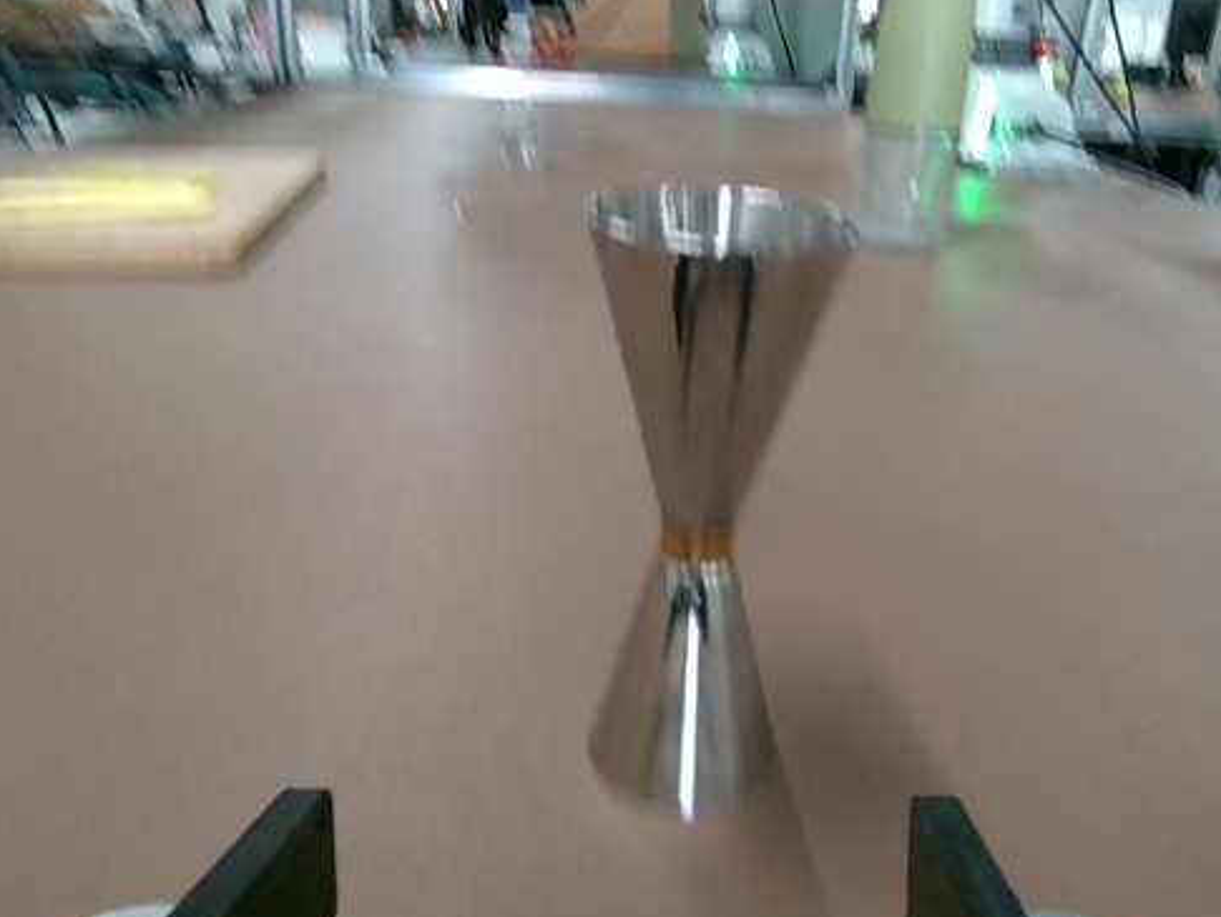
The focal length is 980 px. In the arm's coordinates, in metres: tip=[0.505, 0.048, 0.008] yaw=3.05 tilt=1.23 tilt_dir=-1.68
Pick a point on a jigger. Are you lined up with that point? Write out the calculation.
Jigger: at (719, 280)
Where the gripper would land if lowered vertically: (625, 897)
Gap right in the picture ≈ 0.013 m
Gap up in the picture ≈ 0.024 m
Picture right, in the arm's axes = (cos(yaw), sin(yaw)) = (cos(3.05), sin(3.05)) = (-0.996, 0.091)
Picture up, in the arm's axes = (-sin(yaw), cos(yaw)) = (-0.091, -0.996)
Move = gap right × picture right + gap up × picture up = 0.013 × (-0.996, 0.091) + 0.024 × (-0.091, -0.996) = (-0.015, -0.023) m
Target = tip + move = (0.505, 0.048) + (-0.015, -0.023) = (0.490, 0.025) m
Distance to move = √((-0.015)² + (-0.023)²) = 0.027 m
Lined up (within 0.02 m)? 0.027 ≥ 0.02, so no
